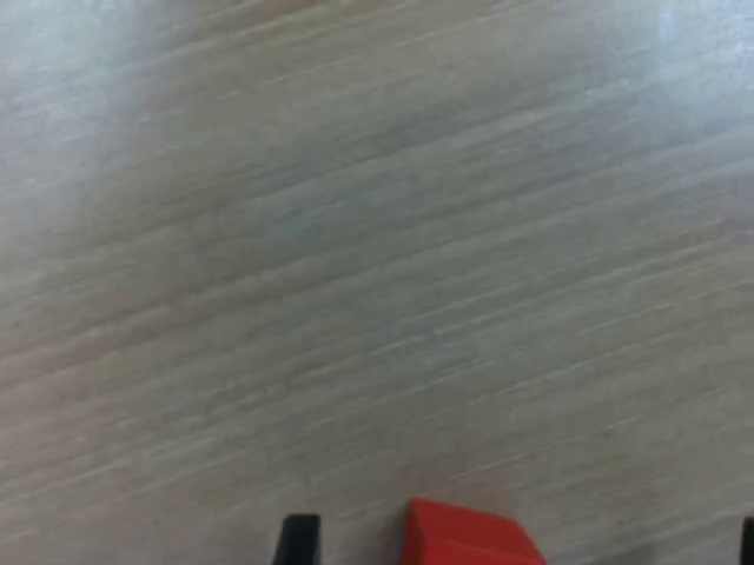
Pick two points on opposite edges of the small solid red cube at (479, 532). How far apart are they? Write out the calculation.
True size ≈ 2.6 cm
Opposite edges: (405, 532), (526, 532)
Apparent size = 526 - 405 = 121 px
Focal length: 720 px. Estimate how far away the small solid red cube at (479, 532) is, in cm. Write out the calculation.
Distance = focal length · true size / apparent size = 720 · 2.6 / 121 = 15.5 cm
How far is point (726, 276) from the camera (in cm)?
17.0
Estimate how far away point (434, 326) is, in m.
0.17
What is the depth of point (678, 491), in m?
0.17
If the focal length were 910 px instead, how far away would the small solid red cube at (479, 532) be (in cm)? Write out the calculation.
Distance = focal length · true size / apparent size = 910 · 2.6 / 121 = 19.6 cm
